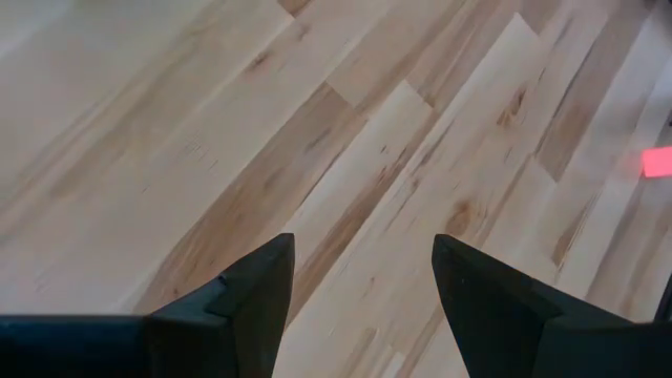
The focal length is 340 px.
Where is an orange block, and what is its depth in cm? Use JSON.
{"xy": [656, 156], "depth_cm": 36.9}
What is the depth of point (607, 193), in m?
0.339
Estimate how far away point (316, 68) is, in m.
0.244
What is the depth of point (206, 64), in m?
0.218
